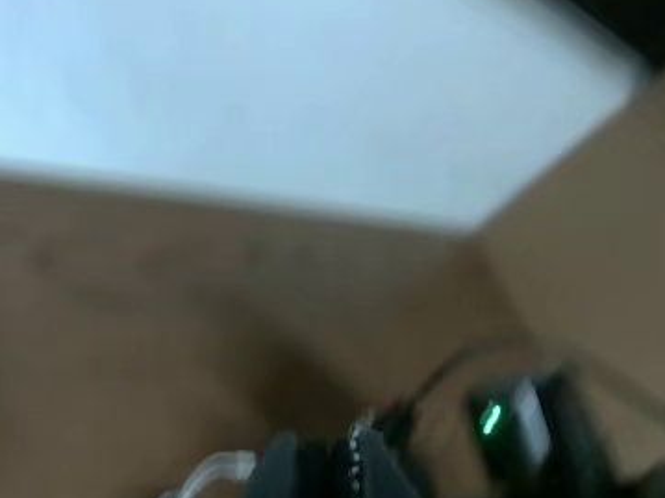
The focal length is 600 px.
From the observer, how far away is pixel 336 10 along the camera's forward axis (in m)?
0.578

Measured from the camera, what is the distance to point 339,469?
8.5cm

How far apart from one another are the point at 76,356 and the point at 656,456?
848 millimetres

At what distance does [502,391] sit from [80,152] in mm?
461

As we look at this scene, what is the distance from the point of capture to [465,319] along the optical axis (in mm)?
942

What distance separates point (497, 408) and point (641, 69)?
0.756 metres

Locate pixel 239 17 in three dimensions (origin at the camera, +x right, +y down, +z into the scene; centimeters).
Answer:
(-8.3, -20.8, 54.0)

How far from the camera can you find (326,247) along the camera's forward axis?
0.825 m

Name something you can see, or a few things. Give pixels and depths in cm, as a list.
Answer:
- pale wall [102,47]: 50.6 cm

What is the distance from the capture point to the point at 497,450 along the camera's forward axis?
353 millimetres

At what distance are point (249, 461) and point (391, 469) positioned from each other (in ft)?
1.664

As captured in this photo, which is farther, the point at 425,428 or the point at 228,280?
the point at 425,428

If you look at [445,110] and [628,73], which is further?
[628,73]

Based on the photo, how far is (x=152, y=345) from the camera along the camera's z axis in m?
0.560

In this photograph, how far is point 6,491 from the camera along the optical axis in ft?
1.355

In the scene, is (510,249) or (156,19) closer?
(156,19)

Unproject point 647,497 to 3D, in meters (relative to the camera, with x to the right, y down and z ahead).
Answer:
(0.169, 0.134, 0.322)

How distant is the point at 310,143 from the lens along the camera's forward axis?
73.6cm
